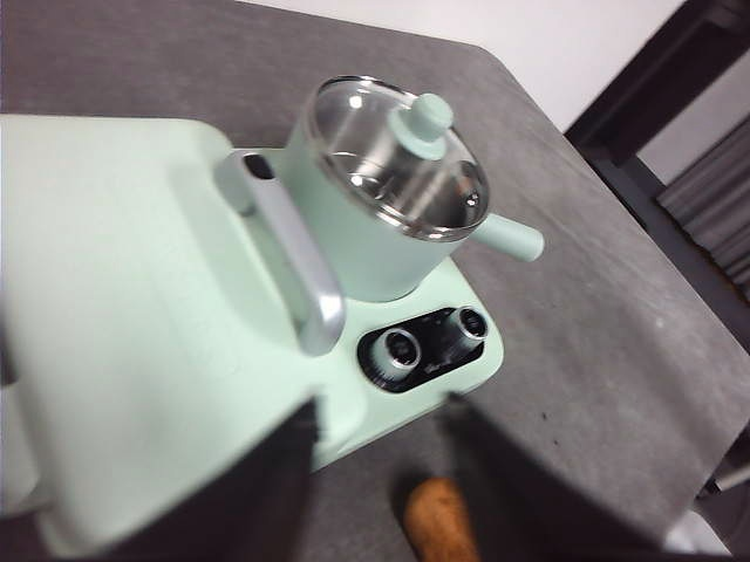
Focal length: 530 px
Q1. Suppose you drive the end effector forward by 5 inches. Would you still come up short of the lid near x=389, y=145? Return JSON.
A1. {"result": true}

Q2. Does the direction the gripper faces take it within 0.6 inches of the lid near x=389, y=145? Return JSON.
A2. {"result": false}

